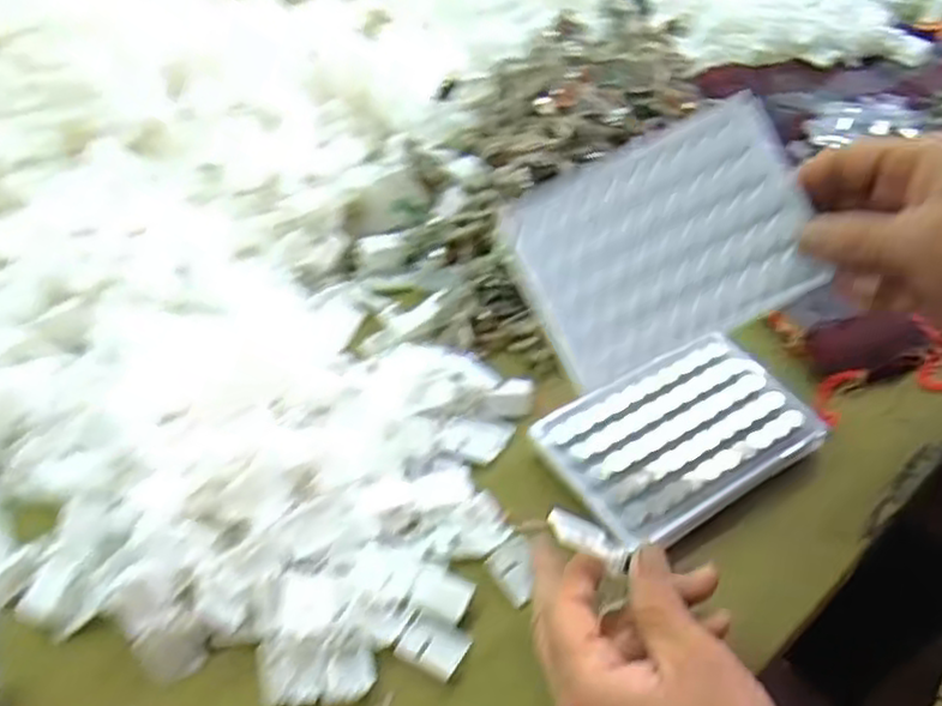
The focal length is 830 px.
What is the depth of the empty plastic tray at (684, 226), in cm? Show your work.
Edges: (528, 305), (797, 178)
Real size ≈ 13.6 cm
Size in pixels = √((797 - 528)² + (305 - 178)²) = 297 px
Distance from the camera = focal length × real size / size in pixels = 830 × 13.6 / 297 = 38.0 cm
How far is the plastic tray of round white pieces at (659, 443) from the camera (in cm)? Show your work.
Edges: (579, 504), (774, 376)
Real size ≈ 12.4 cm
Size in pixels = √((774 - 579)² + (504 - 376)²) = 233 px
Distance from the camera = focal length × real size / size in pixels = 830 × 12.4 / 233 = 44.2 cm
